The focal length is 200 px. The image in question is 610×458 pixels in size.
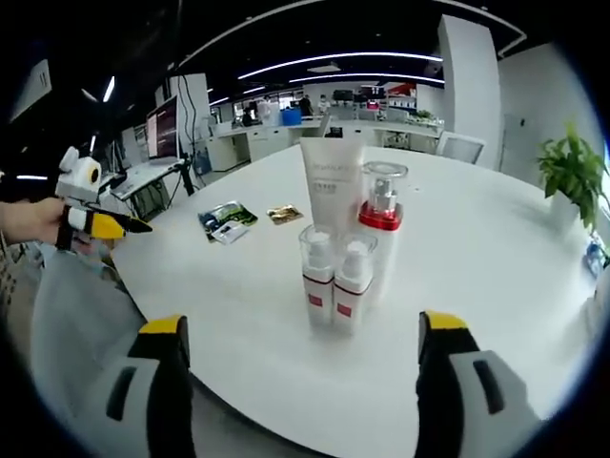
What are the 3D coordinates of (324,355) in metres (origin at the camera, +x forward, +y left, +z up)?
(0.181, -0.022, -0.136)

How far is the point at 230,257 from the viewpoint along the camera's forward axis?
1.101ft

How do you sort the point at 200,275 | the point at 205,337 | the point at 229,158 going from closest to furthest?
the point at 205,337 → the point at 200,275 → the point at 229,158

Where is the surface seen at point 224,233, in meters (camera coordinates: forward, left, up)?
(0.400, 0.167, -0.012)

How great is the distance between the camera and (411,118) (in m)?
3.67

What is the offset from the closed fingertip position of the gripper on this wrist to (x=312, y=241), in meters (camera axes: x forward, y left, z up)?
(0.029, 0.005, 0.044)

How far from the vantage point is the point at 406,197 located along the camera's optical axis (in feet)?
1.52

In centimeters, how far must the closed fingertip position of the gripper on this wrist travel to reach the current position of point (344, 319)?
6.9

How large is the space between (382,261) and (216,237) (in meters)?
0.34

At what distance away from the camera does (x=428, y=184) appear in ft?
1.74

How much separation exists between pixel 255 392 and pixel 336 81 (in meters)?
6.24

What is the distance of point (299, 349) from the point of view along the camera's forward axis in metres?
0.19

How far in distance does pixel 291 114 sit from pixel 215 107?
11.943ft

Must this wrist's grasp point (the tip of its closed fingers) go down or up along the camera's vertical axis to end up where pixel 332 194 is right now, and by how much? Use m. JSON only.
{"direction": "up", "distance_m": 0.087}

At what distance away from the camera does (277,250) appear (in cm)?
34.2

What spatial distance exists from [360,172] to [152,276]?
396 millimetres

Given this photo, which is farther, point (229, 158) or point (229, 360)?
point (229, 158)

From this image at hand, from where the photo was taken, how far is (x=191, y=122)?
132.49 inches

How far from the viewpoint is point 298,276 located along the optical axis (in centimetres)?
28.5

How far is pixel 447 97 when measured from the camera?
1.73 meters

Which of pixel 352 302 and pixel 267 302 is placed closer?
pixel 352 302

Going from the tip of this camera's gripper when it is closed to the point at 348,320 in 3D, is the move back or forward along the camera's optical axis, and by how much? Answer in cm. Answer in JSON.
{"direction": "forward", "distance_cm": 5.0}

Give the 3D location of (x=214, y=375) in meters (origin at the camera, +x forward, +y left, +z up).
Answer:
(0.160, 0.098, -0.163)

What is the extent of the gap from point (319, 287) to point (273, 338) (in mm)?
95

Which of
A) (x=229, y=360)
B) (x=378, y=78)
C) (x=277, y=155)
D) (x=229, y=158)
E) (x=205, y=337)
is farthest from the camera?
(x=378, y=78)

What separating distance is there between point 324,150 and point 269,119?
9.979ft

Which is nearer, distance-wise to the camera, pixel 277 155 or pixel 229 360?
pixel 229 360
